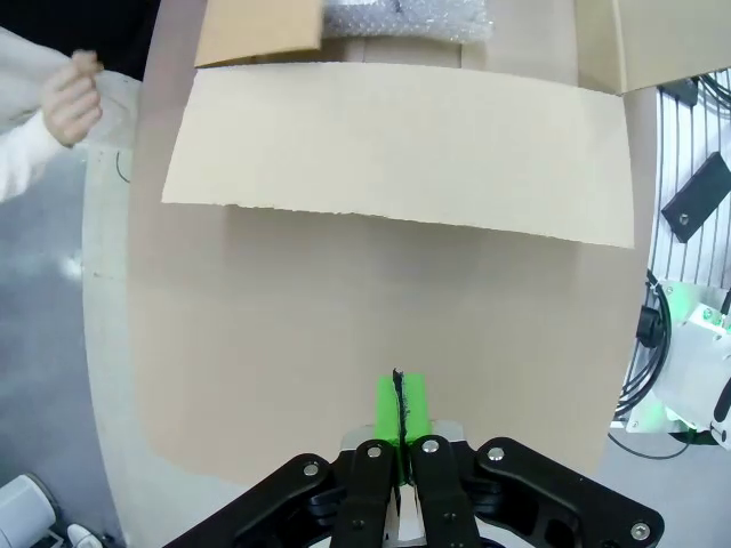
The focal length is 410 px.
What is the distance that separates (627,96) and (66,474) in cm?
283.8

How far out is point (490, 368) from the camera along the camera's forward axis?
0.41 m

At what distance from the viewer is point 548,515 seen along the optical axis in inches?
3.20

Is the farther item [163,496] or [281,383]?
[163,496]

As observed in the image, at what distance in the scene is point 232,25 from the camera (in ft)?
0.96

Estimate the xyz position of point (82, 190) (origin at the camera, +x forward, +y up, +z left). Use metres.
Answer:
(1.498, 0.392, 1.231)

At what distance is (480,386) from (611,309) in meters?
0.16

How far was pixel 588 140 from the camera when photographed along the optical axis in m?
0.25

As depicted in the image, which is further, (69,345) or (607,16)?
(69,345)

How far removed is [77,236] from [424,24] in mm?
1799

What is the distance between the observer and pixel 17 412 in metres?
1.83

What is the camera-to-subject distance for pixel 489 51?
1.172 ft

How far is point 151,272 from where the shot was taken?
457mm

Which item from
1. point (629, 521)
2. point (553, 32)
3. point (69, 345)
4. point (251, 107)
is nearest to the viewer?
point (629, 521)

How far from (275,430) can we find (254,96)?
1.186 feet

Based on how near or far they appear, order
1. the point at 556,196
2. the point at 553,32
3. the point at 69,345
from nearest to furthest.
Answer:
the point at 556,196 < the point at 553,32 < the point at 69,345

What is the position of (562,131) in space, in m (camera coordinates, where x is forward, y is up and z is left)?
(0.254, 0.103, -0.139)

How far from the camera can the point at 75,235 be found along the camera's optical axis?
5.051ft

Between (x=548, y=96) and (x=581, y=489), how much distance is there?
268 mm

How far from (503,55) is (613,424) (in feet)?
1.69

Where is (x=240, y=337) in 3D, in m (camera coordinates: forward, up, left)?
(0.447, -0.065, 0.138)

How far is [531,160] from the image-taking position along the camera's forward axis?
25.4 cm

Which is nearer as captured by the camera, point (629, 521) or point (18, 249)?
point (629, 521)
